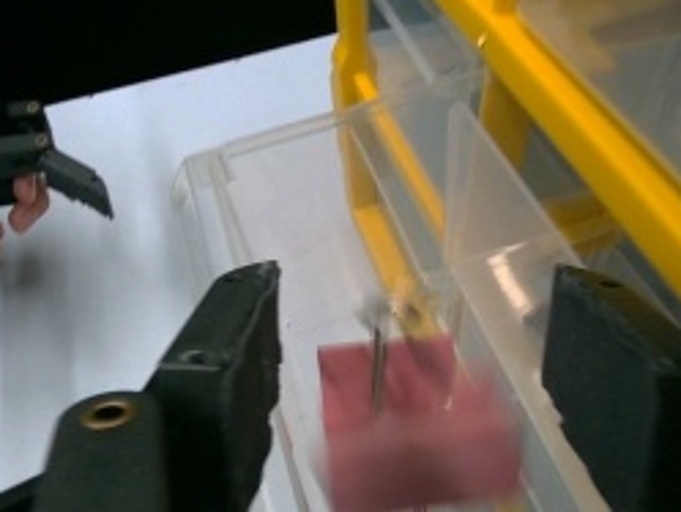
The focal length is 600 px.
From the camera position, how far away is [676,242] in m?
0.106

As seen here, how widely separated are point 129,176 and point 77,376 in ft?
0.528

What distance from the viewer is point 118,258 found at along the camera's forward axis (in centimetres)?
39.5

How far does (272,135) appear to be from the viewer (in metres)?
0.155

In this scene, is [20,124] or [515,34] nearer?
[515,34]

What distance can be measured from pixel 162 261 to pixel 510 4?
0.299 meters

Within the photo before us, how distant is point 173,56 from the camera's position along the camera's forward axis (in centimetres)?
67.0

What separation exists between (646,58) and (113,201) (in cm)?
38.6

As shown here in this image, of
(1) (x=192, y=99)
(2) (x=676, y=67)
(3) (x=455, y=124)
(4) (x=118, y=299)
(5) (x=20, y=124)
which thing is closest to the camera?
(2) (x=676, y=67)

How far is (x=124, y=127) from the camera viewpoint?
18.74 inches

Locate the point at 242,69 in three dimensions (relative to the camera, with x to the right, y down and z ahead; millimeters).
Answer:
(-84, -159, 510)

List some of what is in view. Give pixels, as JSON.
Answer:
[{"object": "pink binder clip", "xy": [419, 439]}]

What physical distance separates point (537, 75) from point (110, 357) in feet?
0.975

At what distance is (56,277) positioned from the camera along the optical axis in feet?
1.276

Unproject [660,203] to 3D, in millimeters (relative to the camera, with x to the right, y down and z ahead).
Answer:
(60, -10, 110)

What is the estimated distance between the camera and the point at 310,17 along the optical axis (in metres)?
0.698

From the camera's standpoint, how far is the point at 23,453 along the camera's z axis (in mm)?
318
